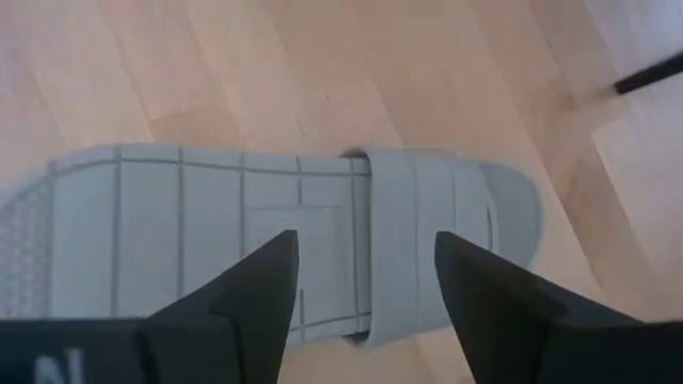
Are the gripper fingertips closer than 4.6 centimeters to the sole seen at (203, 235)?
Nope

